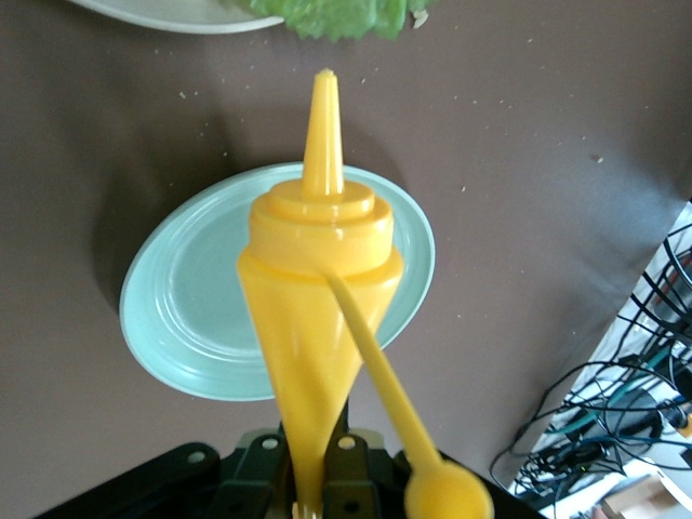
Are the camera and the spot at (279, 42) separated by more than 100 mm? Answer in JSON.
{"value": true}
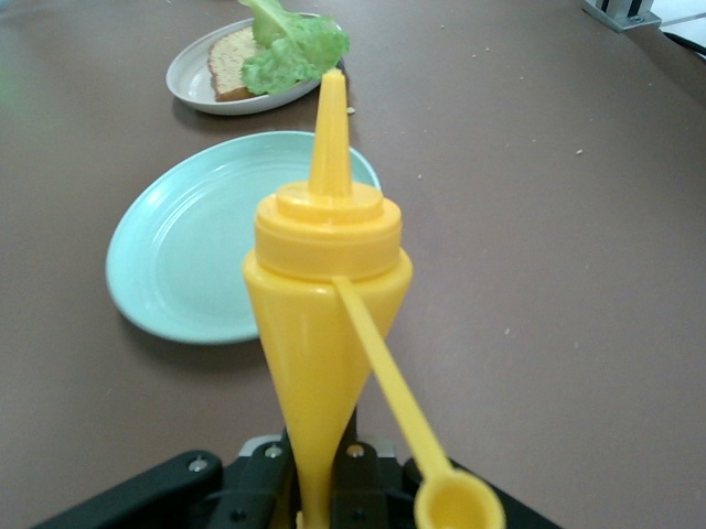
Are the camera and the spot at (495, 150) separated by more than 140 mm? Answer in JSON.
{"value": true}
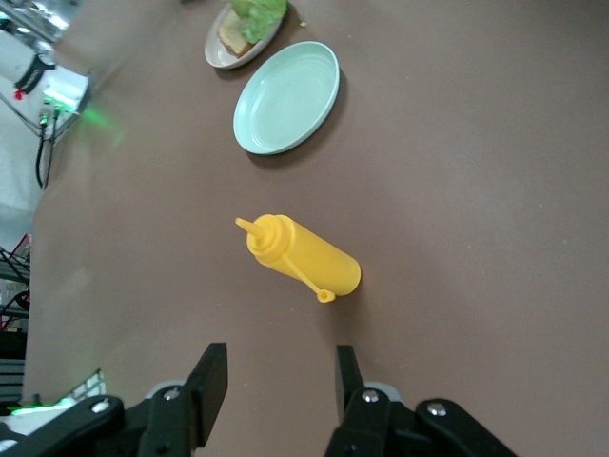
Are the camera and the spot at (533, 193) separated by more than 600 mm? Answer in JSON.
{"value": false}
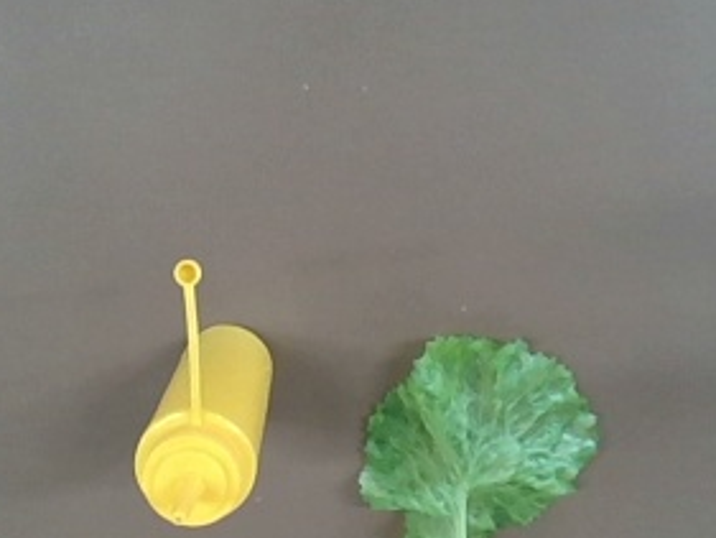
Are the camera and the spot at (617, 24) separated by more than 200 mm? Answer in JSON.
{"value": true}
